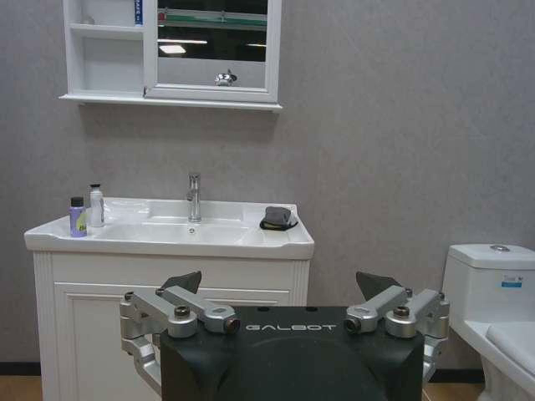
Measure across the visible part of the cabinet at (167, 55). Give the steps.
Actual size ≈ 74.8 cm
Endpoints: (66, 55), (279, 55)
Apparent size = 279 − 66 = 213 px
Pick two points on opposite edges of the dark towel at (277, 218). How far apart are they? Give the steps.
Actual size ≈ 12.8 cm
Endpoints: (262, 218), (297, 218)
Apparent size = 297 − 262 = 35 px
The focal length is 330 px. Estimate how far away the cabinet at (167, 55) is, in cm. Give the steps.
Distance = focal length × actual size ÷ apparent size = 330 × 74.8 ÷ 213 = 115.9 cm
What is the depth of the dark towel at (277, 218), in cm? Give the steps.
Distance = focal length × actual size ÷ apparent size = 330 × 12.8 ÷ 35 = 120.7 cm
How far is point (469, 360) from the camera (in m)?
1.477
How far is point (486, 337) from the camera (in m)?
1.153
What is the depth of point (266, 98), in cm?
116.6
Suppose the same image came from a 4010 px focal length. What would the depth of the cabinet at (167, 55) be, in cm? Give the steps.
Distance = focal length × actual size ÷ apparent size = 4010 × 74.8 ÷ 213 = 1408.2 cm
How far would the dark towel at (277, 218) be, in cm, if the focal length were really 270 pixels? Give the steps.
Distance = focal length × actual size ÷ apparent size = 270 × 12.8 ÷ 35 = 98.7 cm
